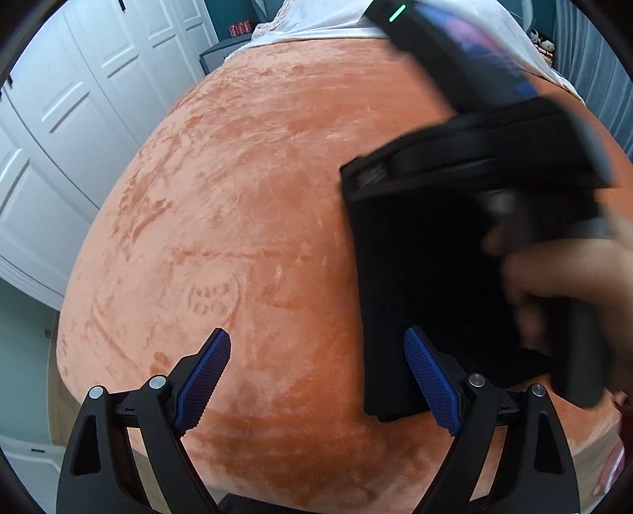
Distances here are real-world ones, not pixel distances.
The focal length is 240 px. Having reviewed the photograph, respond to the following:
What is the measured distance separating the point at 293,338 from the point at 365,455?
10.5 cm

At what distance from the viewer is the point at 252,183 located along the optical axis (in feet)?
0.876

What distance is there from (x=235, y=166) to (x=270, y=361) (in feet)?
0.798

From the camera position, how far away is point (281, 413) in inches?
5.95

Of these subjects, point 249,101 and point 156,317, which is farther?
point 249,101

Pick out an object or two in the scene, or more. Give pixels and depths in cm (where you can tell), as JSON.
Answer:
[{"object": "orange blanket", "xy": [245, 206], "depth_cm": 25.1}, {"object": "black pants", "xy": [427, 285]}]

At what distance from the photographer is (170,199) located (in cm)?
27.9

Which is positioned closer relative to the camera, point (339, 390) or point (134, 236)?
point (339, 390)

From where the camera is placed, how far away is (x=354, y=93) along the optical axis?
1.162ft

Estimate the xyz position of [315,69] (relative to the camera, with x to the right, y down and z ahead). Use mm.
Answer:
(-7, -459, 440)

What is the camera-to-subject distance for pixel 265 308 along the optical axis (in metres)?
0.192

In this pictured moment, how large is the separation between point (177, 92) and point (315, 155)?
4.849ft

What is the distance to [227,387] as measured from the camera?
6.41 inches

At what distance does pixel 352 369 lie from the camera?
0.532ft

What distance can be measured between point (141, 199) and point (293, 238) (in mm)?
269

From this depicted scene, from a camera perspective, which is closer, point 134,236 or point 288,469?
point 288,469

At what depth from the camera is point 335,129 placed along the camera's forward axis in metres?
0.299

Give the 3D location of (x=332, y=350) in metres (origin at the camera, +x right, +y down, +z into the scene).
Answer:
(0.010, 0.062, 0.171)
